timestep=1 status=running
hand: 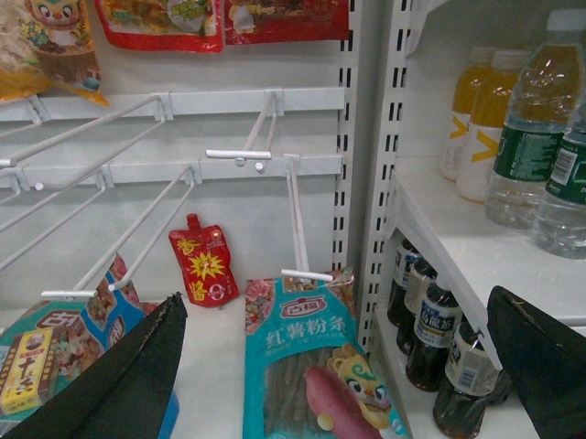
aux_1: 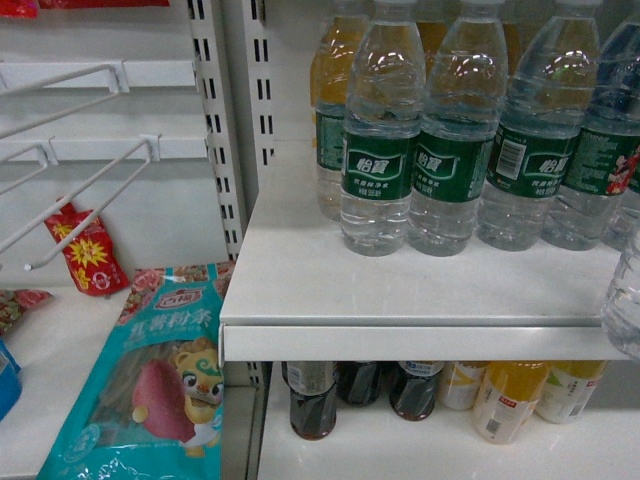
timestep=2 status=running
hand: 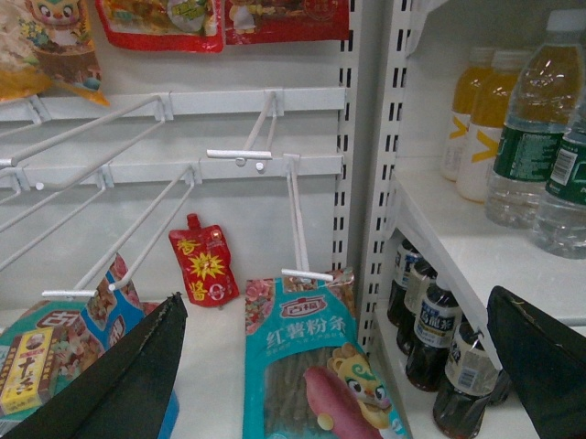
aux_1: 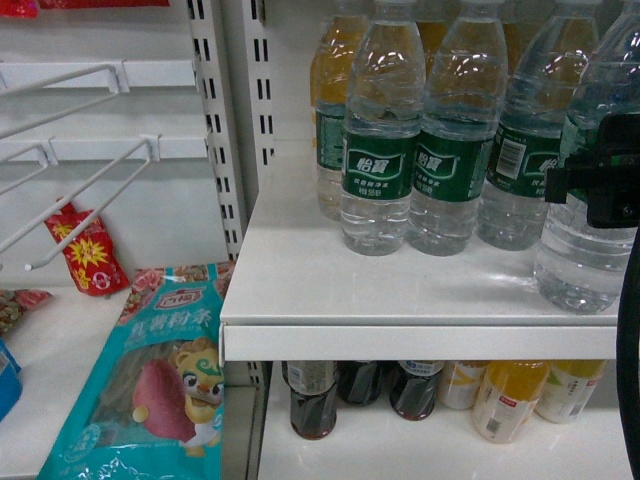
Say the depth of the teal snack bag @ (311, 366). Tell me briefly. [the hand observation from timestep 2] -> 49.8 cm from the camera.
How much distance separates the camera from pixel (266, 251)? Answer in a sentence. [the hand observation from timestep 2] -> I'd say 66.4 cm.
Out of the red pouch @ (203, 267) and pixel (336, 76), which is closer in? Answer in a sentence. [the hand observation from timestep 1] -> Pretty sure it's pixel (336, 76).
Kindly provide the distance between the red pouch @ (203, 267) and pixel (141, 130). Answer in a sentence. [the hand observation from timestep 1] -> I'd say 24.7 cm.
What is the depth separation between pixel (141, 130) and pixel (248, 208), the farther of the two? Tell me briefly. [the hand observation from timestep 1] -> Around 8.7 cm deeper.
